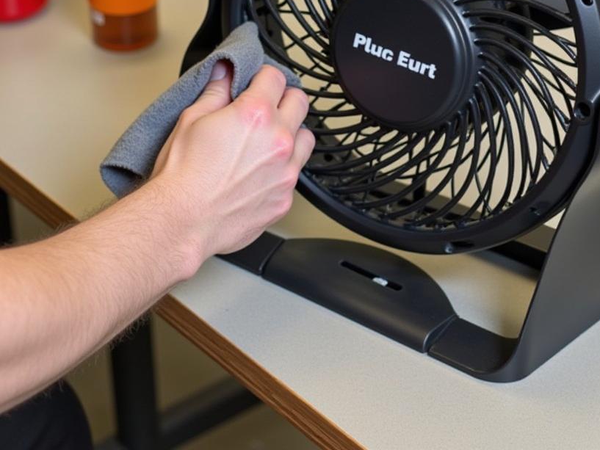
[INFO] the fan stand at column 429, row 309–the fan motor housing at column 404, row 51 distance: 0.6 ft
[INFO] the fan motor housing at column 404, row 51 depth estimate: 3.9 ft
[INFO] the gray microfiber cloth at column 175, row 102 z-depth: 4.1 ft
